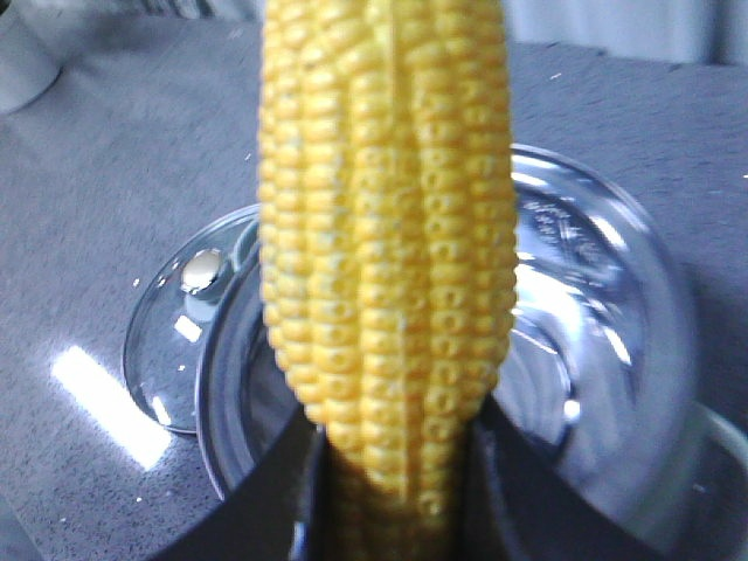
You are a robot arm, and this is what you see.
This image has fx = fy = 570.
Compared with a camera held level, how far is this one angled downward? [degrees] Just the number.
48
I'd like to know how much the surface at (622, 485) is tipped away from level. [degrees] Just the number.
17
